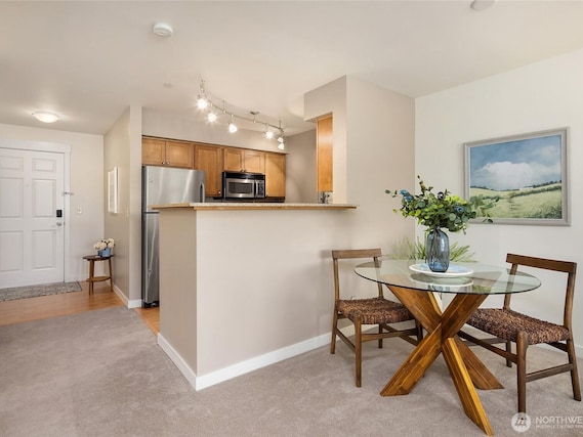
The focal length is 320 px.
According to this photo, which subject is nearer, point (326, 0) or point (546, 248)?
point (326, 0)

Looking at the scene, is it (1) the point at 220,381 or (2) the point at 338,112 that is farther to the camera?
(2) the point at 338,112

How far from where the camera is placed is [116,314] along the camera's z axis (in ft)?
11.2

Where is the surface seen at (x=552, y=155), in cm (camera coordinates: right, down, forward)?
(213, -52, 269)

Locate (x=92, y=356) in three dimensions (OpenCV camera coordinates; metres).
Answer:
(-1.58, 1.10, 2.43)

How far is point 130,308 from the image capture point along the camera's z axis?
364 centimetres

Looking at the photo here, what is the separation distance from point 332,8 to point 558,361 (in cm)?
303

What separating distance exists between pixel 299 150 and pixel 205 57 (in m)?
2.81

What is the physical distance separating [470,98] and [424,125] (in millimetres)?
488

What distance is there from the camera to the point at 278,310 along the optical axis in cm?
243

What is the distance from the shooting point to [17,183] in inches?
176

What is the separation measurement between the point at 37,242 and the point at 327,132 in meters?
4.62

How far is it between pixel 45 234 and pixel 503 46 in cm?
603

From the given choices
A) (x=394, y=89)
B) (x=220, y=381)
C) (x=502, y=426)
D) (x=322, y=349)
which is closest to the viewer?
(x=502, y=426)

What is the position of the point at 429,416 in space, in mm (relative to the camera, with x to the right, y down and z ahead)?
(772, 1109, 1810)

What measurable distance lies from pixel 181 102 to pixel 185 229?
2.11 m

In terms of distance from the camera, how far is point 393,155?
11.0 ft

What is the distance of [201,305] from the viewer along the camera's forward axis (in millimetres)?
2041

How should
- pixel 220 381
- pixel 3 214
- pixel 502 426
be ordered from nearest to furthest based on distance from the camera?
pixel 502 426, pixel 220 381, pixel 3 214

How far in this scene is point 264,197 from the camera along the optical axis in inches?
201

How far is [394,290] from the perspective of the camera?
208cm

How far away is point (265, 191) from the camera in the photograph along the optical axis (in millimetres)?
5205
